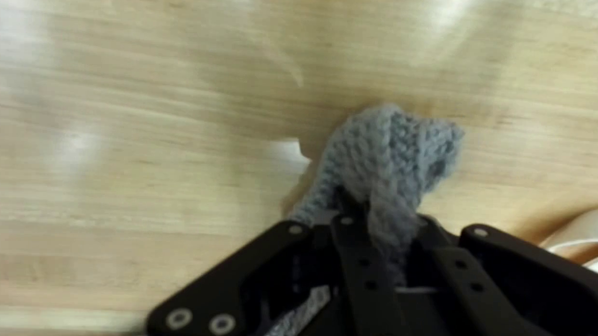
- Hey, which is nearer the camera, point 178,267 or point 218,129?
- The nearer to the camera, of point 178,267 and point 218,129, is point 218,129.
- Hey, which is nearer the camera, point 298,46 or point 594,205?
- The nearer to the camera, of point 298,46 and point 594,205, is point 298,46.
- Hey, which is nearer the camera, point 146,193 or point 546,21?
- The nearer to the camera, of point 146,193 and point 546,21, is point 546,21.
